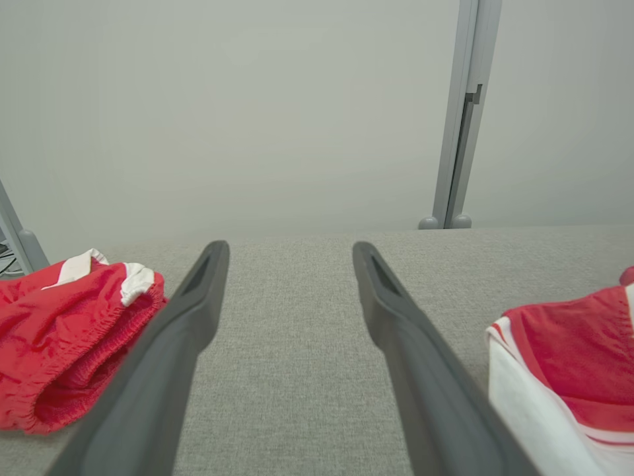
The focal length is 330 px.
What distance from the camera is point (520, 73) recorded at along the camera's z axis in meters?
0.571

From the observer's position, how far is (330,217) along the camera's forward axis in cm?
71.2

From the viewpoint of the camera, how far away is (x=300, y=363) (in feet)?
0.767

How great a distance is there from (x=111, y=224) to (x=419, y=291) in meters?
0.728

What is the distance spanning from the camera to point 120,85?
0.581 m

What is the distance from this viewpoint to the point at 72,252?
0.775 meters

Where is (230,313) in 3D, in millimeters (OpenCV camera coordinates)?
(-76, 67, 284)

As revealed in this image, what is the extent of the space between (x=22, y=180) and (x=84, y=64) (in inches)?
12.94

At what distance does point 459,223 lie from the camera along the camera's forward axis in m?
0.720

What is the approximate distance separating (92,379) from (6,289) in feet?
0.547

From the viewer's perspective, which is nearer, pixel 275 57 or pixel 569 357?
pixel 569 357

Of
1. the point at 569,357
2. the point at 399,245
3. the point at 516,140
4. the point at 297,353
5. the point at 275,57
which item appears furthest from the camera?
the point at 516,140

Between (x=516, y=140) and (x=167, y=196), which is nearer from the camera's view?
(x=516, y=140)

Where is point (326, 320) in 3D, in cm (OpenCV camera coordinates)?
(0.8, 6.8, 27.1)

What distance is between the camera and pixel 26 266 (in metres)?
0.821

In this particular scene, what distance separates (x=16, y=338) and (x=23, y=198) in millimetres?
701

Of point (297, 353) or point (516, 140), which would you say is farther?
point (516, 140)

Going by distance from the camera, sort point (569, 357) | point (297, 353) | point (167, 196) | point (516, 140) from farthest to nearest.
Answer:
1. point (167, 196)
2. point (516, 140)
3. point (297, 353)
4. point (569, 357)

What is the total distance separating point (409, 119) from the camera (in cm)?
60.9

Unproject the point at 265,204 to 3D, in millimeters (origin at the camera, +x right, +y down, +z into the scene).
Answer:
(-111, -72, 701)

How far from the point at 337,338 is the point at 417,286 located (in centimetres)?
9.8

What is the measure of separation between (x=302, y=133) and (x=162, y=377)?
0.608m

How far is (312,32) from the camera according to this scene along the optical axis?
1.767 ft
